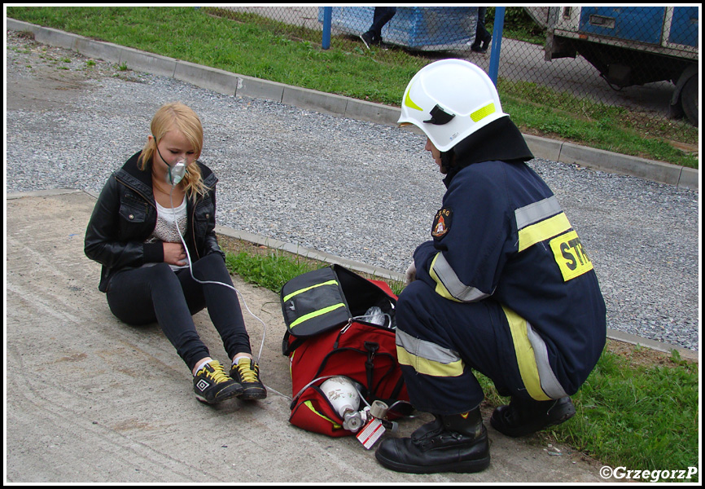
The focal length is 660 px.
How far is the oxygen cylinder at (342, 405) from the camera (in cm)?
266.4
